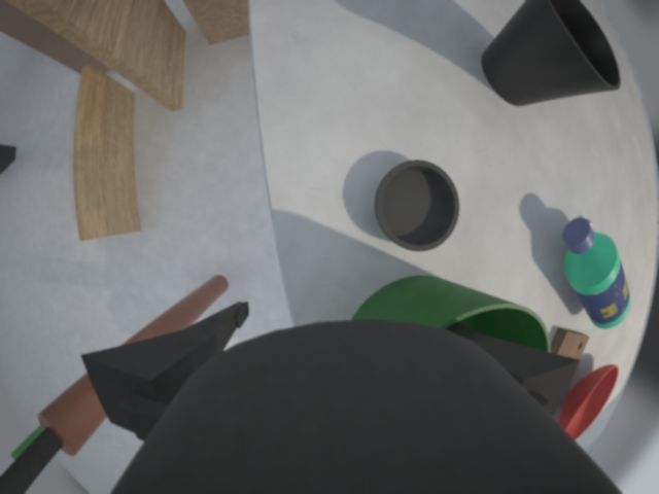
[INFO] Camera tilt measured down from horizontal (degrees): 81
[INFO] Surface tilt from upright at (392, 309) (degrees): 5
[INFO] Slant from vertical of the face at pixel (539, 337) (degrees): 4
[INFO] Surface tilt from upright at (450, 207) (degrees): 10
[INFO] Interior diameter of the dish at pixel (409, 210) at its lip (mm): 50
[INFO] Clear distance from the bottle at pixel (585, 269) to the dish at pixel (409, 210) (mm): 117
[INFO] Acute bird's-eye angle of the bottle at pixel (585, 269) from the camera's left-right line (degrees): 36
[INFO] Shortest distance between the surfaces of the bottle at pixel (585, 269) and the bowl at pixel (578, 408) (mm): 91
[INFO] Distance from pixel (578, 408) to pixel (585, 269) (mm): 212
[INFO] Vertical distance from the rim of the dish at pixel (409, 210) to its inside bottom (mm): 11
